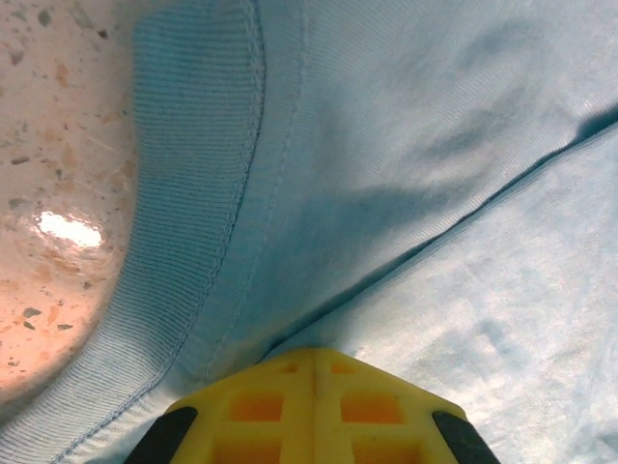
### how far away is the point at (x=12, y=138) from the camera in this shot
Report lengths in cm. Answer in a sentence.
In this image, the depth of the point at (x=12, y=138) is roughly 6.5 cm.

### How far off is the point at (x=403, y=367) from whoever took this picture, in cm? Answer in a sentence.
Seen from the camera, the point at (x=403, y=367) lies at a depth of 10.4 cm.

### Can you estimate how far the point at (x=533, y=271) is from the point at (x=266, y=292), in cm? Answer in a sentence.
A straight line from the point at (x=266, y=292) to the point at (x=533, y=271) would be 7.8 cm long.

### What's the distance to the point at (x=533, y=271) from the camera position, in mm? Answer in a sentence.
From the viewpoint of this photo, the point at (x=533, y=271) is 107 mm away.

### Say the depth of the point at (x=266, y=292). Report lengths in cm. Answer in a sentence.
From the lens, the point at (x=266, y=292) is about 7.8 cm away.

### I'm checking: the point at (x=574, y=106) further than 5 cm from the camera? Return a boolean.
True

